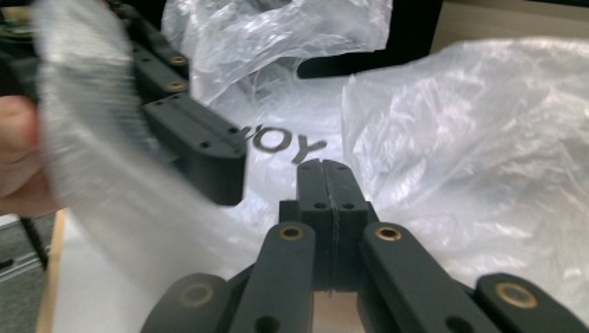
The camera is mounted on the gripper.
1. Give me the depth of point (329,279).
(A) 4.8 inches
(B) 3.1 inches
B
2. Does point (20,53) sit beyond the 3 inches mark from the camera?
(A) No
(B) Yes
B
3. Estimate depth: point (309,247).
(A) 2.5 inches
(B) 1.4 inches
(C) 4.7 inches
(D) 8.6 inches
A
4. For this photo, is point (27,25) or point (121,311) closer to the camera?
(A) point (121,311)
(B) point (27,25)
B
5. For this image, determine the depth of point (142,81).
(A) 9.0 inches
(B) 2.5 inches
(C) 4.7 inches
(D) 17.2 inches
C
